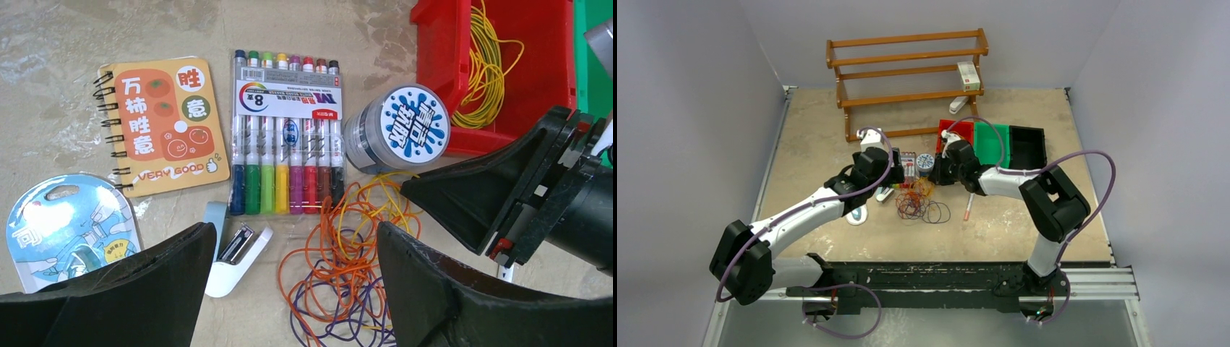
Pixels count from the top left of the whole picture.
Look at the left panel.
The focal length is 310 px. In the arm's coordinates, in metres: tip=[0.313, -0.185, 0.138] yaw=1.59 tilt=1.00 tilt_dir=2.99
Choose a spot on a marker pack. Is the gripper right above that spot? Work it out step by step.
Marker pack: at (286, 137)
Where the gripper would land: (267, 226)
Error right in the image ≈ 0.014 m
Error up in the image ≈ 0.075 m
Image right, in the arm's axes = (cos(yaw), sin(yaw)) = (cos(1.59), sin(1.59)) = (-0.019, 1.000)
Image up, in the arm's axes = (-sin(yaw), cos(yaw)) = (-1.000, -0.019)
Move = error right × image right + error up × image up = 0.014 × (-0.019, 1.000) + 0.075 × (-1.000, -0.019) = (-0.075, 0.013) m
New position = tip + move = (0.313, -0.185) + (-0.075, 0.013) = (0.238, -0.172) m
Length of the move = √((-0.075)² + 0.013²) = 0.076 m
Lined up (within 0.02 m)? 0.076 ≥ 0.02, so no
